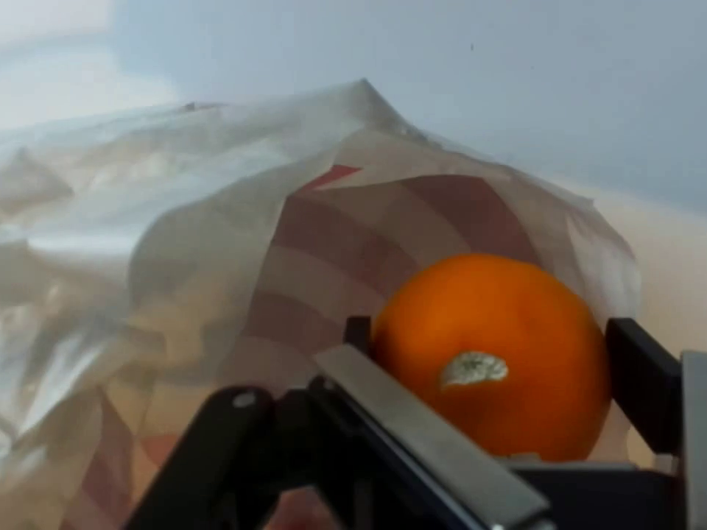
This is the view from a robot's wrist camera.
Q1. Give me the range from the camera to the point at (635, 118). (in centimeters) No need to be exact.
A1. Roughly 20 centimeters.

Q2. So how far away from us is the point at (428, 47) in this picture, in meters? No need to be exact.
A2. 0.20 meters, roughly.

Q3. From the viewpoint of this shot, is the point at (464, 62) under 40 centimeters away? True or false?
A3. True

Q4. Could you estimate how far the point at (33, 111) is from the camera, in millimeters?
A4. Its depth is about 227 millimeters.

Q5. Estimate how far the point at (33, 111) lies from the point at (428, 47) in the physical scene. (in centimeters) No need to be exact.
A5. About 16 centimeters, straight-line.

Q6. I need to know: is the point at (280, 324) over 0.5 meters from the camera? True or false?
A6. False

